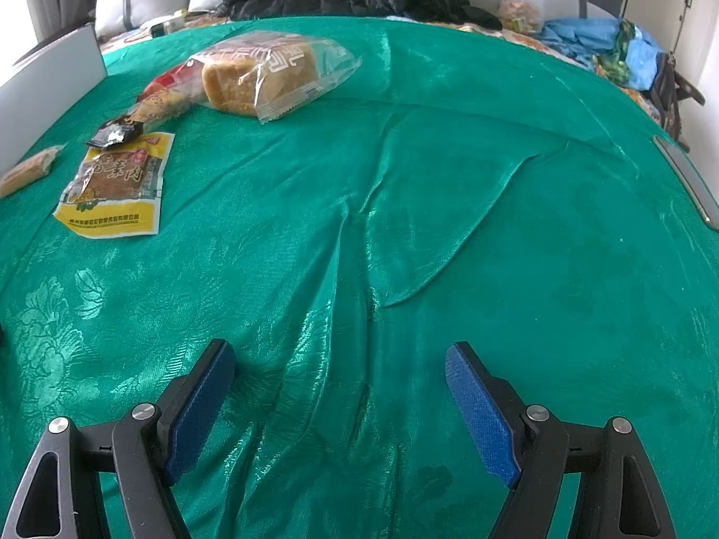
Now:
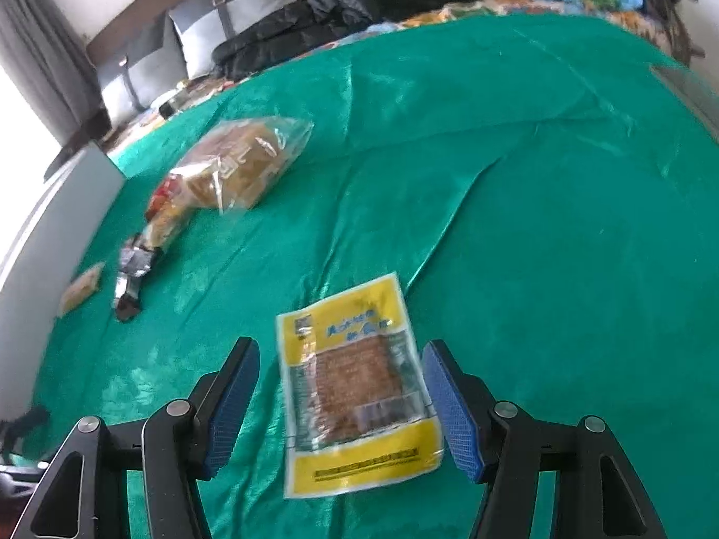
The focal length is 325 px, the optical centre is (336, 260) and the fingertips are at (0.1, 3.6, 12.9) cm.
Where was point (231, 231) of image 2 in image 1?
[242, 138]
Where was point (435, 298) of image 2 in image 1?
[492, 251]
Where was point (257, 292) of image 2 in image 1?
[278, 200]
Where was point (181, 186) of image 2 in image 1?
[195, 76]
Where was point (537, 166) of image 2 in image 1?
[569, 171]
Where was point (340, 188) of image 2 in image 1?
[384, 128]
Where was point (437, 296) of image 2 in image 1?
[494, 250]
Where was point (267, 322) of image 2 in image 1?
[291, 232]
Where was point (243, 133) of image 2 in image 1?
[295, 43]
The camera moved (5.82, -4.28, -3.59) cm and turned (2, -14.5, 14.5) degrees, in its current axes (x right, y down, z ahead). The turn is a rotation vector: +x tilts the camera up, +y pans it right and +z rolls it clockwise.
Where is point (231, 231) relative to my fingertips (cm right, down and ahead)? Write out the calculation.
Match in image 1: (242, 138)
Lens distortion: small
Corrected for the turn = (242, 138) rotated by (-2, 14.5, -14.5) degrees = (302, 172)
Parallax in x = 302 - 231 = 71 px
Pixels from centre = 302 - 336 = -34 px
Depth = (focal length × move right - pixels from centre × move ahead) / parallax = (325 × 5.82 - (-34) × (-3.59)) / 71 = (1891.5 - 122.06) / 71 = 1769.44 / 71 = 24.9 cm
Right of the camera ≈ -8.4 cm
Down from the camera ≈ -2.3 cm
From the fingertips = (right, down, depth) - fingertips = (-8.4, -2.3, 24.9) - (0.1, 3.6, 12.9) = (-8.5, -5.9, 12.0) cm
Is that point where the fingertips would close? no
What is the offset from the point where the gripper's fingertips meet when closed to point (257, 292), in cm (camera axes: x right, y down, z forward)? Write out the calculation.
Match in image 1: (278, 200)
Lens distortion: small
Corrected for the turn = (278, 200) rotated by (-2, 14.5, -14.5) degrees = (349, 218)
Parallax in x = 349 - 257 = 92 px
Pixels from centre = 349 - 336 = 13 px
Depth = (focal length × move right - pixels from centre × move ahead) / parallax = (325 × 5.82 - 13 × (-3.59)) / 92 = (1891.5 - (-46.67)) / 92 = 1938.17 / 92 = 21.1 cm
Right of the camera = (x - centre x) × depth / focal length = (257 - 336) × 21.1 / 325 = -5.1 cm
Down from the camera = (y - centre y) × depth / focal length = (292 - 260) × 21.1 / 325 = 2.1 cm
From the fingertips = (right, down, depth) - fingertips = (-5.1, 2.1, 21.1) - (0.1, 3.6, 12.9) = (-5.2, -1.5, 8.2) cm
Is that point where the fingertips would close? no
